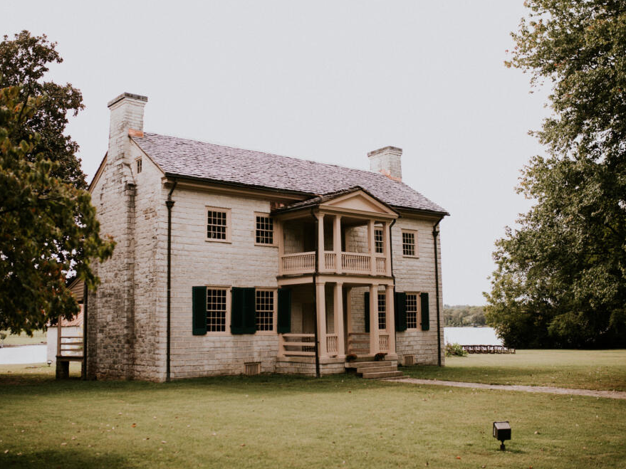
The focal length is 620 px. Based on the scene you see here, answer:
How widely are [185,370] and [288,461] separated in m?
12.6

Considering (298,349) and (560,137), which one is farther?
(298,349)

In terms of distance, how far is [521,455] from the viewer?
8846mm

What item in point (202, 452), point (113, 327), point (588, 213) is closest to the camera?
point (202, 452)

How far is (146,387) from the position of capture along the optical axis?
60.3 feet

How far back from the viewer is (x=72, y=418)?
12166mm

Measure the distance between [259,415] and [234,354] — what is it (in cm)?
942

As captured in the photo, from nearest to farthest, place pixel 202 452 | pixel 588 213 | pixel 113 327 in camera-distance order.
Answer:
pixel 202 452 → pixel 588 213 → pixel 113 327

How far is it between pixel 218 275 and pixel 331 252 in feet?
13.4

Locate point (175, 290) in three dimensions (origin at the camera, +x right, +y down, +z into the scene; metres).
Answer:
(-4.59, 1.88, 20.50)

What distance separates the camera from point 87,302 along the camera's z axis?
23.8 metres

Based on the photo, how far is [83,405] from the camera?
564 inches

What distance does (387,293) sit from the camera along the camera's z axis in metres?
24.0

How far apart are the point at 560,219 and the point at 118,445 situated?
50.3 ft

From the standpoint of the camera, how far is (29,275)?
814cm

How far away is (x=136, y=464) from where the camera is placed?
8286 millimetres

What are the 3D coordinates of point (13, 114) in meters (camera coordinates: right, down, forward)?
(-4.20, -1.68, 8.53)

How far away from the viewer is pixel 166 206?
816 inches

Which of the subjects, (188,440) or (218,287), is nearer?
(188,440)

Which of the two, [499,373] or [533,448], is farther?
[499,373]

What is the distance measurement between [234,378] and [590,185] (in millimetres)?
12546

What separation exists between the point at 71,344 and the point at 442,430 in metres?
18.2

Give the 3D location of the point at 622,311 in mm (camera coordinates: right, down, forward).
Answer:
(21807, 5417, 43897)
